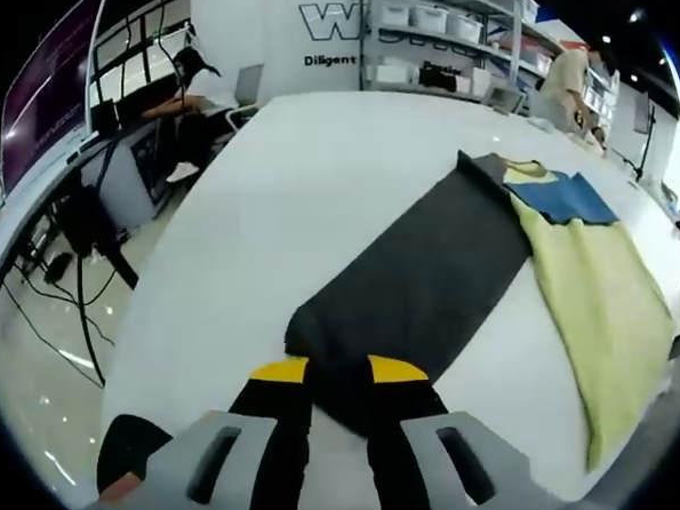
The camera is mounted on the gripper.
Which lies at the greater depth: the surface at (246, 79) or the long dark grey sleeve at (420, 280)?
The surface at (246, 79).
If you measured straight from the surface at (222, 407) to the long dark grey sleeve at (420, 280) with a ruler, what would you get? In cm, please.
15.2 cm.
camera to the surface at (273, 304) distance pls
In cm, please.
15.6 cm.
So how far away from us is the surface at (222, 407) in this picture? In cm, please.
10.6 cm.
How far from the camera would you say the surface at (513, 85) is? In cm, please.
152.3 cm.
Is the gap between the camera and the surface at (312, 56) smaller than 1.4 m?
No.
